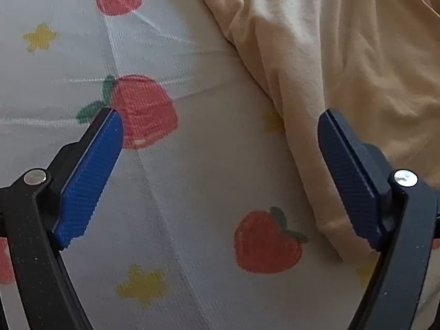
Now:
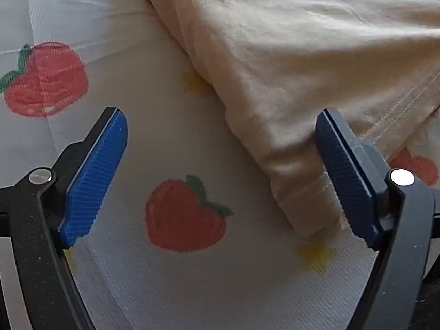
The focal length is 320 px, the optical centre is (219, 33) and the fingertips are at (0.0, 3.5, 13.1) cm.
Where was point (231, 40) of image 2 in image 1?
[307, 86]
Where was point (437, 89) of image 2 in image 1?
out of view
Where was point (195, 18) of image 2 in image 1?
[279, 66]
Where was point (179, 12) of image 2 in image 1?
[265, 59]
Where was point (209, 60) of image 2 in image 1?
[288, 104]
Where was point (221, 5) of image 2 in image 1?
[300, 54]
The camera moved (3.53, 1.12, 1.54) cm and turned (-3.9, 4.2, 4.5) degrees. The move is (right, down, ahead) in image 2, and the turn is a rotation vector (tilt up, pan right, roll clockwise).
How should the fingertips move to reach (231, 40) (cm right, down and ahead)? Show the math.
In image 1: (307, 86)
Lens distortion: too large to triangulate
Depth ≈ 15.2 cm
Right of the camera = (x - centre x) × depth / focal length = (231 - 219) × 15.2 / 320 = 0.6 cm
Down from the camera = (y - centre y) × depth / focal length = (40 - 33) × 15.2 / 320 = 0.3 cm
Offset = (right, down, depth) - fingertips = (0.6, 0.3, 15.2) - (0.0, 3.5, 13.1) = (0.6, -3.2, 2.1) cm
Between the fingers? no
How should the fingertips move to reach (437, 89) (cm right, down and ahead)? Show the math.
In image 1: out of view, so can't triangulate
Depth ≈ 14.6 cm
Right of the camera ≈ 12.1 cm
Down from the camera ≈ 3.1 cm
Offset = (right, down, depth) - fingertips = (12.1, 3.1, 14.6) - (0.0, 3.5, 13.1) = (12.1, -0.4, 1.5) cm
Between the fingers? no
